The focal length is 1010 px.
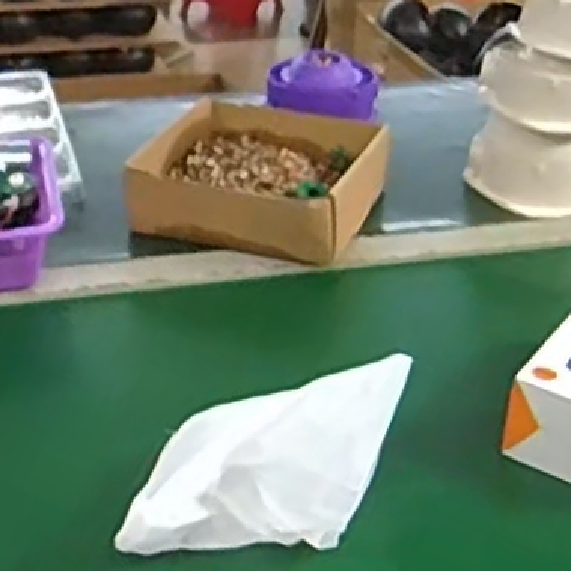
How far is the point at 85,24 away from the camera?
253.3 centimetres

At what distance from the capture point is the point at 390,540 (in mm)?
667

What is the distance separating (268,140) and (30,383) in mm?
408

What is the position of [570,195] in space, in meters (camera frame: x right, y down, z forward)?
(0.280, -0.090, 1.007)

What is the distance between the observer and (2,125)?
3.793 feet

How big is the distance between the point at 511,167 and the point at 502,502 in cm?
42.4

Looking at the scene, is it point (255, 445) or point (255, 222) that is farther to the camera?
point (255, 222)

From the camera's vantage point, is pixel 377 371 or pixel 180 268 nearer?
pixel 377 371

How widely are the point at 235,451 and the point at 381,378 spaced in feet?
0.328

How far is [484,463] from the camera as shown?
27.26 inches

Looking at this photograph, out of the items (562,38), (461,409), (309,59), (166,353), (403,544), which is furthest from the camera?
(309,59)

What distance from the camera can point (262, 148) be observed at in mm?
1046

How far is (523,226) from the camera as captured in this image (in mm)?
986

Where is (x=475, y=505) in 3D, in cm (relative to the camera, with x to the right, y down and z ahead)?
(12.4, 14.4, 67.9)

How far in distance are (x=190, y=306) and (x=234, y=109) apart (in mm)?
309

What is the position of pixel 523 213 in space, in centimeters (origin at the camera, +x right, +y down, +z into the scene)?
(23.6, -7.3, 101.3)

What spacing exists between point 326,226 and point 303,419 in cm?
32.1

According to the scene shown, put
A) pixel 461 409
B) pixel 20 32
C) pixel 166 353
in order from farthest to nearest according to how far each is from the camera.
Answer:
pixel 20 32, pixel 166 353, pixel 461 409

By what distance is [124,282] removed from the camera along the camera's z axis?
87.2 cm

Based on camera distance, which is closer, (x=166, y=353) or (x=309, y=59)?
(x=166, y=353)

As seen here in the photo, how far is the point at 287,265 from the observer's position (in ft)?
2.952

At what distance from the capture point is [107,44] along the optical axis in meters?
2.612

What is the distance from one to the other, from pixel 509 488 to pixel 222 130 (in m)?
0.547
